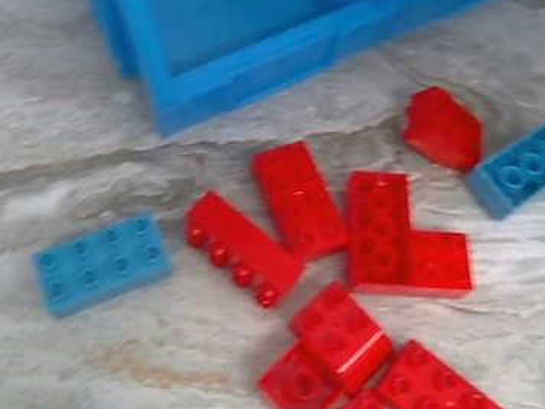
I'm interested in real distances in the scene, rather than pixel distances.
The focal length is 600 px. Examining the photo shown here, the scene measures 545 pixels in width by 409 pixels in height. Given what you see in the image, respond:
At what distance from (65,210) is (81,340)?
0.238 ft

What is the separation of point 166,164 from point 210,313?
90mm

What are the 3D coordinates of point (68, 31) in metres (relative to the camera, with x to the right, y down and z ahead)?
(-0.131, -0.111, 0.375)

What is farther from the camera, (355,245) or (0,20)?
(0,20)

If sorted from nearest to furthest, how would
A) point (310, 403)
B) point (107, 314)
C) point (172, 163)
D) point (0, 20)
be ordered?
point (310, 403) → point (107, 314) → point (172, 163) → point (0, 20)

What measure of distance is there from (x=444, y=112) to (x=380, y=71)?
0.056 m

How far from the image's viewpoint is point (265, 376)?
0.283 m

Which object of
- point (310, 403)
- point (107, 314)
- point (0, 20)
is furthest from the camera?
point (0, 20)

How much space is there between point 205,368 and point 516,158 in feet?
0.686

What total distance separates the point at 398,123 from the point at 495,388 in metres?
0.159

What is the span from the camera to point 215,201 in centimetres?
30.6

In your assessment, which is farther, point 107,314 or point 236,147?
point 236,147

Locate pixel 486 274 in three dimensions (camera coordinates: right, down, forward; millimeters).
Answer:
(118, 39, 340)

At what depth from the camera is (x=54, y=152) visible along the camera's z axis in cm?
34.1

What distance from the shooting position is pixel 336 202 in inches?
13.66

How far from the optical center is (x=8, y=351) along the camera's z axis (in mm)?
298

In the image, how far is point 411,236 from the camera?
319 mm

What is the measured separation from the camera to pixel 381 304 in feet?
1.074

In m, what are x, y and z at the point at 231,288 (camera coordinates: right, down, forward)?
(-0.022, 0.044, 0.322)

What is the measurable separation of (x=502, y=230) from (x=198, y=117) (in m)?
0.186

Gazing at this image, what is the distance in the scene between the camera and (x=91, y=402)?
29.4 centimetres

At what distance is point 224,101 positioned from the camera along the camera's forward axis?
1.065 ft
